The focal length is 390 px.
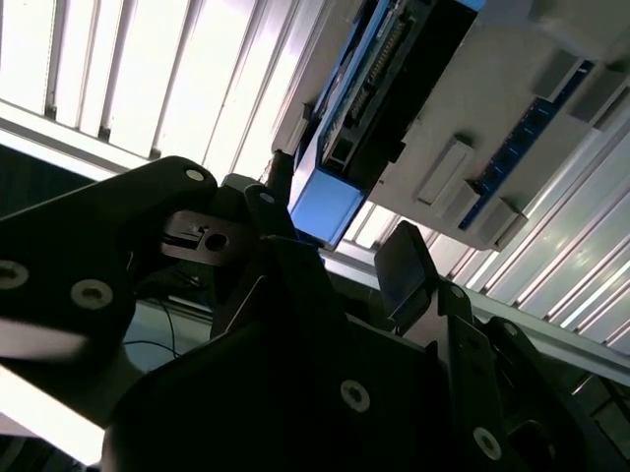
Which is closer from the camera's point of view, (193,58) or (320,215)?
(320,215)

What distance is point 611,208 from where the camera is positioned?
1.064 feet

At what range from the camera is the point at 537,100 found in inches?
10.53

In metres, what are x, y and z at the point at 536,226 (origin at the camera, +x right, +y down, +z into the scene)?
(0.192, -0.006, 0.333)

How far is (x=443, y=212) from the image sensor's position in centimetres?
31.4

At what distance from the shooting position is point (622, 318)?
387 mm

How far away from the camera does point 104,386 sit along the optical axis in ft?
0.202

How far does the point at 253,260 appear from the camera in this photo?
96 millimetres

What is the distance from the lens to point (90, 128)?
29.3 centimetres

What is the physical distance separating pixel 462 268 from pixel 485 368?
288mm

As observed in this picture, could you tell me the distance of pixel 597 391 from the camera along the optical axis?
143.1cm

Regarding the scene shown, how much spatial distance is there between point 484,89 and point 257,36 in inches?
6.27

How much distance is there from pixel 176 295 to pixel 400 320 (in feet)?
3.869

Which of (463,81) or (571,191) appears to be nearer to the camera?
(463,81)

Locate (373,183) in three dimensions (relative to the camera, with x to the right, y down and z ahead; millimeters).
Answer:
(23, -19, 148)

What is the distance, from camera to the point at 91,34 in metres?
0.260

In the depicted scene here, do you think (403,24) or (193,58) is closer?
(403,24)

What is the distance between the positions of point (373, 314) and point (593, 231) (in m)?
1.131

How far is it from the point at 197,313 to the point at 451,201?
1113mm

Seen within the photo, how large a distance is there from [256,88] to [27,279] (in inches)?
9.62

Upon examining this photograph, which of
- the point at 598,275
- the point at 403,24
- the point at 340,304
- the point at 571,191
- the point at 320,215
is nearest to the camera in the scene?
the point at 340,304

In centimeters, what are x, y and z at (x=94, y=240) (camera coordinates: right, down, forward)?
(-4.1, 0.1, 7.2)

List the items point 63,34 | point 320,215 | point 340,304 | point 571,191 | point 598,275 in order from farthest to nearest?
point 598,275 > point 571,191 > point 63,34 > point 320,215 > point 340,304
